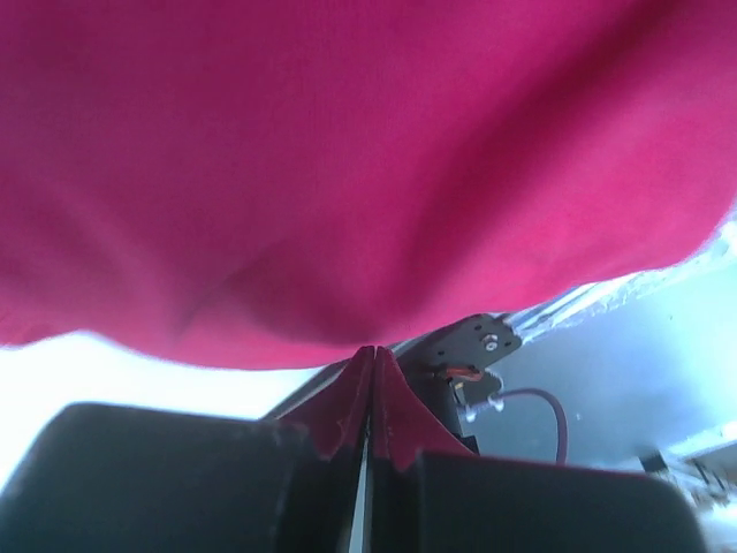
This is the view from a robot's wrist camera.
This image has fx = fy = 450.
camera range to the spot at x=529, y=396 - 51.6 cm
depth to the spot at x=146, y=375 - 35.9 cm
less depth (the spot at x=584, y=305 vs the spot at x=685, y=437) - the spot at x=584, y=305
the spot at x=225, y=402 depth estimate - 41.6 cm
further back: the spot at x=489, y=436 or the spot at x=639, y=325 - the spot at x=489, y=436
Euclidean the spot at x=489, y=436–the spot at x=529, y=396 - 10.4 cm
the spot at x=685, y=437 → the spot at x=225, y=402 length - 77.7 cm
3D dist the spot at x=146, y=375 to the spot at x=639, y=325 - 45.1 cm
